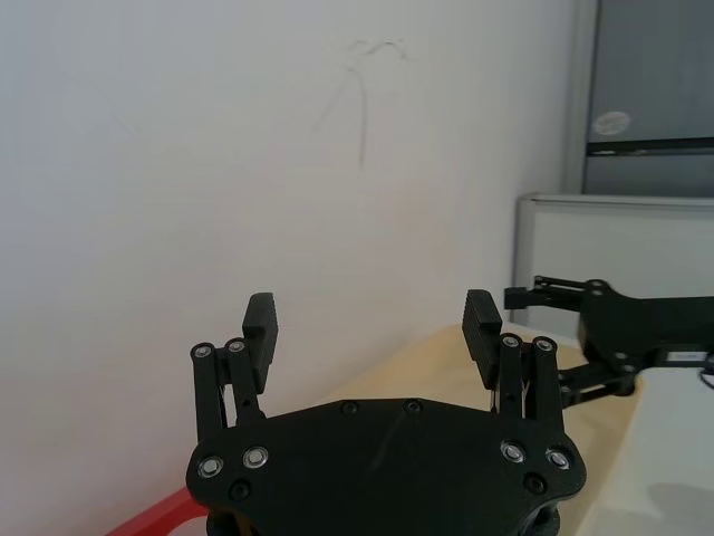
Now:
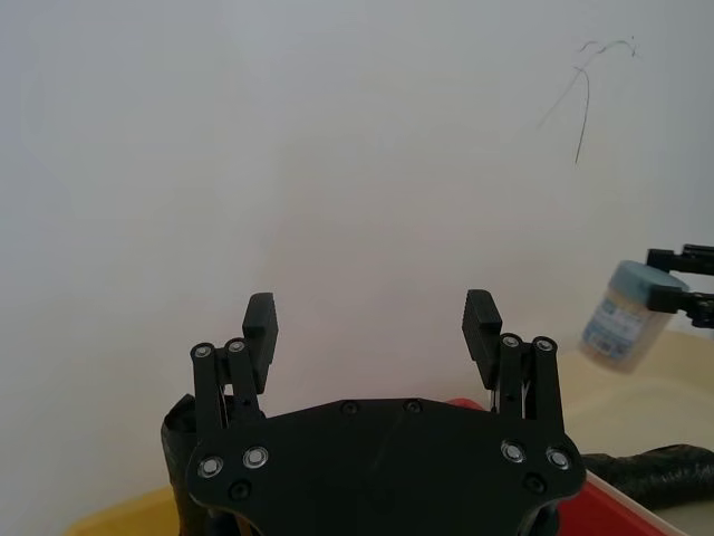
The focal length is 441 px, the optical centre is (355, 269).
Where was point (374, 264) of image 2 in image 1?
[123, 304]
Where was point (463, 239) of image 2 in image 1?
[243, 260]
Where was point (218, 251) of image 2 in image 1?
out of view
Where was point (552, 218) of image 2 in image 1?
[345, 226]
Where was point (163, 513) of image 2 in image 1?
out of view
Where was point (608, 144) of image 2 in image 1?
[391, 148]
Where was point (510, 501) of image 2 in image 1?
on the gripper
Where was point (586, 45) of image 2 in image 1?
[354, 44]
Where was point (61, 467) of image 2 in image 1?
out of view
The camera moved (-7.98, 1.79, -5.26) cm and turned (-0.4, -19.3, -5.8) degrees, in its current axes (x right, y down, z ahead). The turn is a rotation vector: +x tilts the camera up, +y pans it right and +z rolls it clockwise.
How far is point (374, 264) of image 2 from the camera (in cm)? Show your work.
In image 1: (123, 304)
Lens distortion: small
Corrected for the turn = (123, 304) rotated by (0.4, 19.3, 5.8) degrees = (287, 283)
Parallax in x = 287 - 374 = -87 px
Pixels from centre = 287 - 355 = -68 px
Depth = (focal length * move right - pixels from centre * move ahead) / parallax = (441 * (-7.98) - (-68) * (-5.26)) / (-87) = (-3519.18 - 357.68) / (-87) = -3876.86 / (-87) = 44.6 cm
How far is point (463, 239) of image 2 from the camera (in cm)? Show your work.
In image 1: (243, 260)
Lens distortion: small
Corrected for the turn = (243, 260) rotated by (0.4, 19.3, 5.8) degrees = (395, 254)
Parallax in x = 395 - 463 = -68 px
Pixels from centre = 395 - 355 = 40 px
Depth = (focal length * move right - pixels from centre * move ahead) / parallax = (441 * (-7.98) - 40 * (-5.26)) / (-68) = (-3519.18 - (-210.4)) / (-68) = -3308.78 / (-68) = 48.7 cm
